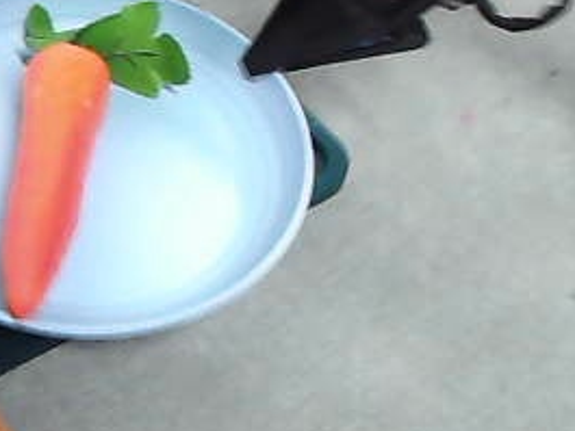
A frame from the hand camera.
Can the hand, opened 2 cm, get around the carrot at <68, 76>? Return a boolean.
false

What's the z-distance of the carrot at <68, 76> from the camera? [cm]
48.3 cm or so.

